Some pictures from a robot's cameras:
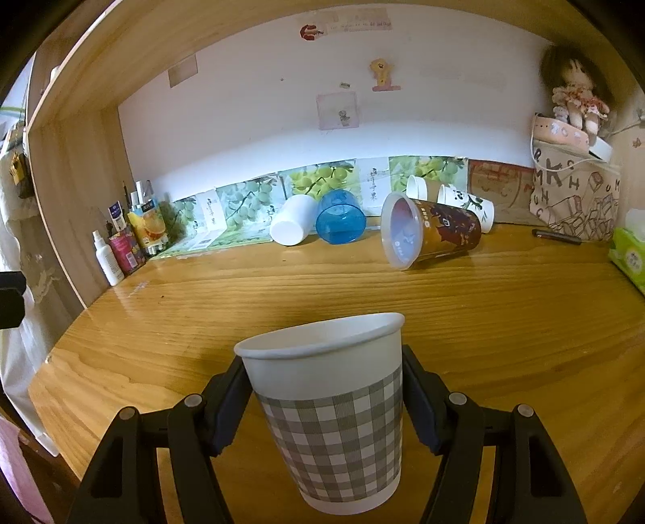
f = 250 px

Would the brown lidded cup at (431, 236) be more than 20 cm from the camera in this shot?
Yes.

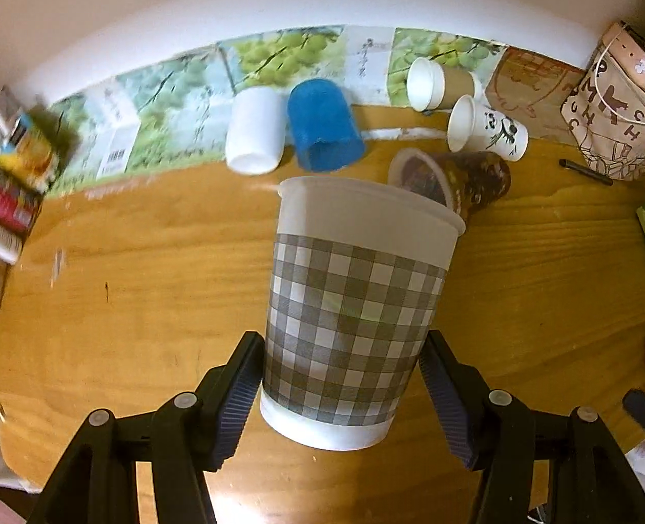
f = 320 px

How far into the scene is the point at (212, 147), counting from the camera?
About 35.8 cm.

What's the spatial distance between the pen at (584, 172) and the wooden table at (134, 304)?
About 60.8 cm.

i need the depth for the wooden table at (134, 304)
About 29.5 cm.

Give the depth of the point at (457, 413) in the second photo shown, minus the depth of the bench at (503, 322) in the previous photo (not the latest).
-11.4 cm.

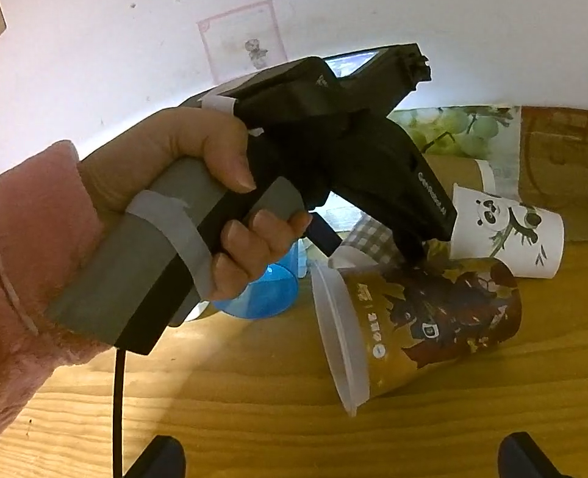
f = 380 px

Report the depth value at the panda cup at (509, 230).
About 22.8 cm.

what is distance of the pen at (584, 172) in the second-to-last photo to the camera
About 32.6 cm.

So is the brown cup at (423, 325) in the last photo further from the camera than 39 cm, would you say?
No.

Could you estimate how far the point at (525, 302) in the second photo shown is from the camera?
About 28.0 cm.

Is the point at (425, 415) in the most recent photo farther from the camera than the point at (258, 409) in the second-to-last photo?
No.

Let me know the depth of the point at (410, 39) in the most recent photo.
About 28.5 cm.

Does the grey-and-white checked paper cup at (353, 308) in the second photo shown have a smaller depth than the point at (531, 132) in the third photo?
Yes.

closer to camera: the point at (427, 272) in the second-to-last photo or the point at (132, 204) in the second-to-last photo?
The point at (427, 272) in the second-to-last photo.

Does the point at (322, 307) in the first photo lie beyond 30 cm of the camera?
No.

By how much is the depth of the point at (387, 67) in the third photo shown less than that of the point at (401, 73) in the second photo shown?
18.7 cm.

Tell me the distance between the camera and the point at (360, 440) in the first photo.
About 7.3 cm.

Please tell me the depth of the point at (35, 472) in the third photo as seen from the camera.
About 24.3 cm.

